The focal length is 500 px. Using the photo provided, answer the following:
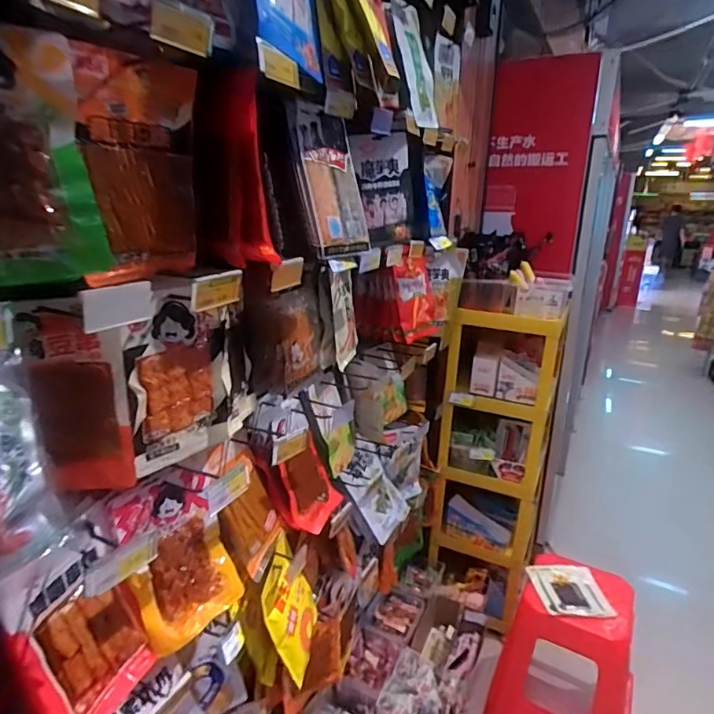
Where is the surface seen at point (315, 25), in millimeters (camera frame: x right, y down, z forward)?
(-65, -520, 784)

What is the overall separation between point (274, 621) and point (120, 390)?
55.3cm

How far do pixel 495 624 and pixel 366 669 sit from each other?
0.60 metres

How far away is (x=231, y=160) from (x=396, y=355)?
1.04 metres

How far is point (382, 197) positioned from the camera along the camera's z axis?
117.7cm

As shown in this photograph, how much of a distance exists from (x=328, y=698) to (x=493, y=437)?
1005 millimetres

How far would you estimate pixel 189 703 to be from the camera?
818 millimetres

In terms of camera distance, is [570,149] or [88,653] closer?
[88,653]

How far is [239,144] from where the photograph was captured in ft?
2.23

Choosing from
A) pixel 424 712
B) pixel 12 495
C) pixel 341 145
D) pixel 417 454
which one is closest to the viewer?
pixel 12 495

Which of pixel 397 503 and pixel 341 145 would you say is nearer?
pixel 341 145

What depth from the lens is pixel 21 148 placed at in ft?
1.62

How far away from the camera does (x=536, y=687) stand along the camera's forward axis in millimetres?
1497

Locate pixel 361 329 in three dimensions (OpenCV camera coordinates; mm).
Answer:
(13, -83, 1489)

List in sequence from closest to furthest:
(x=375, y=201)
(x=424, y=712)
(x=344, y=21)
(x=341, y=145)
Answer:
(x=344, y=21), (x=341, y=145), (x=375, y=201), (x=424, y=712)

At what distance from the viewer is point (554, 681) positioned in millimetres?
1473

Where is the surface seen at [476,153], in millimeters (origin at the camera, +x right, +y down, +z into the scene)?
(434, -740, 1818)

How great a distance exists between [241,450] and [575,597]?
110.5 cm

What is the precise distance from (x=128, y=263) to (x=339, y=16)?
1.776ft

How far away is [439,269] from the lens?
1.56m

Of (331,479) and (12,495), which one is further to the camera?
(331,479)

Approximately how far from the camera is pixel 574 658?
1435 millimetres

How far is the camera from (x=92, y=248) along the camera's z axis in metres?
0.54
